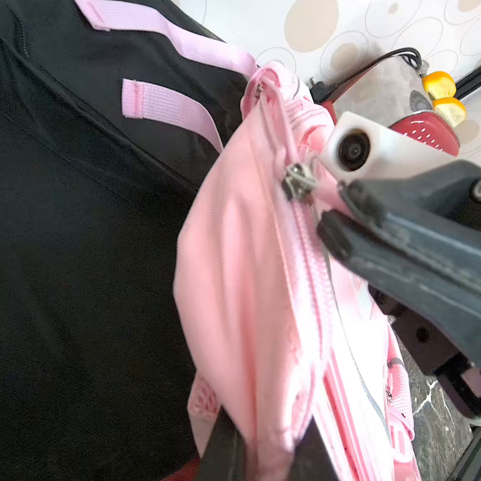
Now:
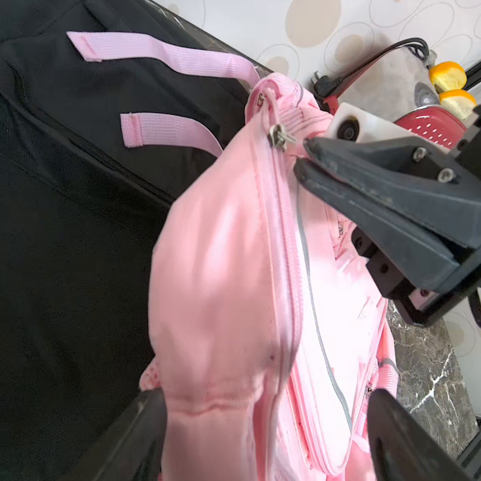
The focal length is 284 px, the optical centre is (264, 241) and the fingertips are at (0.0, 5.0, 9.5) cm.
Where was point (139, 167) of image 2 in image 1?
[142, 140]
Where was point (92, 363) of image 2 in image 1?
[95, 345]
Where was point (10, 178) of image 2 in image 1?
[4, 134]
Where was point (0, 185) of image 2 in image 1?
out of view
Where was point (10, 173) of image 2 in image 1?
[5, 128]
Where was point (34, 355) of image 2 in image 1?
[34, 334]
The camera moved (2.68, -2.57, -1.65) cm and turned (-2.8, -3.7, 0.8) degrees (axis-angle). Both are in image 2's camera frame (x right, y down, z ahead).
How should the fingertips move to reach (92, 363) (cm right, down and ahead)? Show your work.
Match in image 1: (95, 345)
Lens distortion: small
Corrected for the turn = (95, 345) rotated by (2.8, 3.7, -0.8) degrees = (123, 328)
Parallax in y = 328 − 363 = -35 px
Pixels from centre = 328 − 241 = 87 px
Depth = (focal length × move down − pixels from centre × move ahead) ÷ parallax = (284 × (-2.57) − 87 × (-1.65)) ÷ (-35) = (-729.88 − (-143.55)) ÷ (-35) = -586.33 ÷ (-35) = 16.8 cm
Right of the camera ≈ -10.3 cm
Down from the camera ≈ 6.7 cm
Offset = (right, down, depth) − fingertips = (-10.3, 6.7, 16.8) − (0.0, 5.0, 9.5) = (-10.3, 1.7, 7.3) cm
Would the fingertips close on that exact spot? no
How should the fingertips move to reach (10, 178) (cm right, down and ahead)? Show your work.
Match in image 1: (4, 134)
Lens distortion: small
Corrected for the turn = (4, 134) rotated by (2.8, 3.7, -0.8) degrees = (30, 128)
Parallax in y = 128 − 178 = -50 px
Pixels from centre = 128 − 241 = -113 px
Depth = (focal length × move down − pixels from centre × move ahead) ÷ parallax = (284 × (-2.57) − (-113) × (-1.65)) ÷ (-50) = (-729.88 − 186.45) ÷ (-50) = -916.33 ÷ (-50) = 18.3 cm
Right of the camera ≈ -16.5 cm
Down from the camera ≈ -3.8 cm
Offset = (right, down, depth) − fingertips = (-16.5, -3.8, 18.3) − (0.0, 5.0, 9.5) = (-16.5, -8.8, 8.8) cm
Would the fingertips close on that exact spot? no
